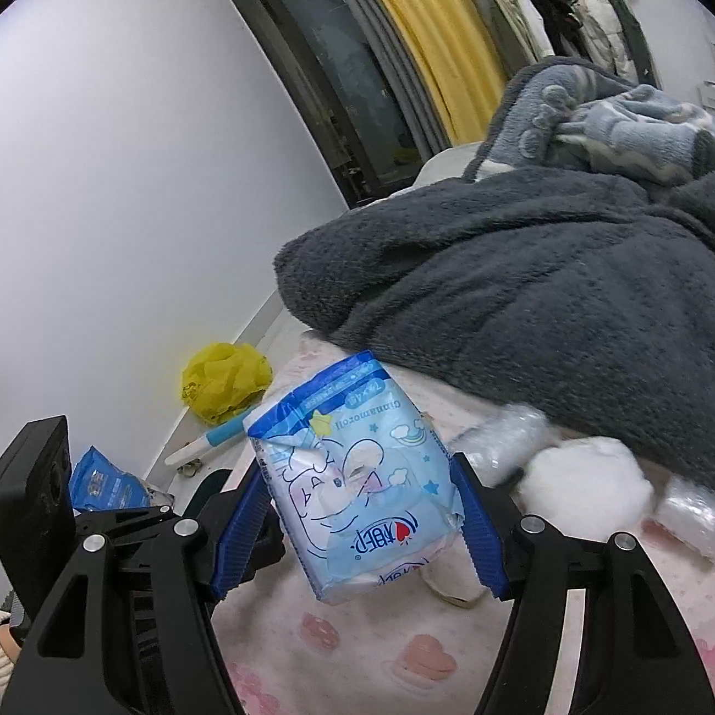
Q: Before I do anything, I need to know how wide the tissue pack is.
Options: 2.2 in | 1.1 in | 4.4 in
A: 2.2 in
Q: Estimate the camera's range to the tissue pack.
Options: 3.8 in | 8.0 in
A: 3.8 in
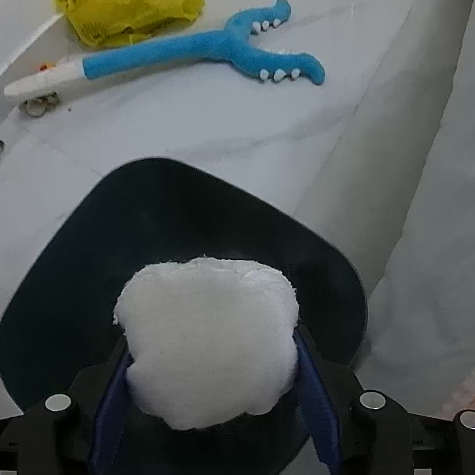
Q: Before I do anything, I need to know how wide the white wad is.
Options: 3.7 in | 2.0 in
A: 2.0 in
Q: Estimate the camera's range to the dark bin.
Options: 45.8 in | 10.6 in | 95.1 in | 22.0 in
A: 10.6 in
